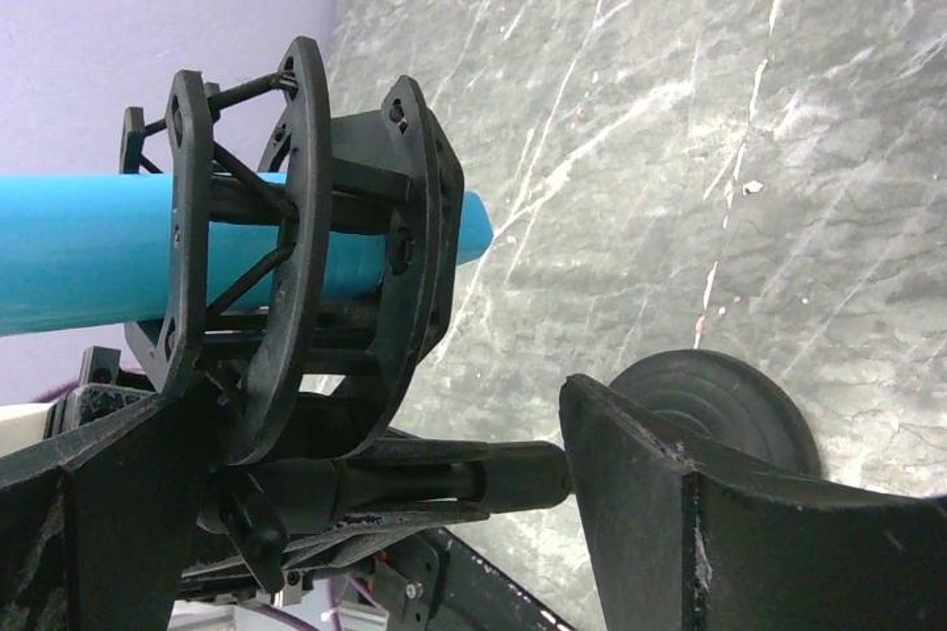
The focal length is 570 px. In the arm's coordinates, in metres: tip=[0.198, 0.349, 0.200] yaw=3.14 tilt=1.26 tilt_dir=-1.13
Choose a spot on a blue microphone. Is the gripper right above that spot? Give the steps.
Blue microphone: pixel (5, 258)
Where the gripper would land: (731, 394)
Offset right in the picture ≈ 0.000 m
Offset up in the picture ≈ 0.020 m
Picture right, in the arm's axes = (cos(yaw), sin(yaw)) = (cos(3.14), sin(3.14)) = (-1.000, 0.002)
Picture up, in the arm's axes = (-sin(yaw), cos(yaw)) = (-0.002, -1.000)
Move = offset right × picture right + offset up × picture up = 0.000 × (-1.000, 0.002) + 0.020 × (-0.002, -1.000) = (0.000, -0.020) m
Goal = tip + move = (0.198, 0.349) + (0.000, -0.020) = (0.198, 0.329) m
Distance to move = √(0.000² + (-0.020)²) = 0.02000 m
Lined up (within 0.02 m)? 0.02000 ≥ 0.02, so no
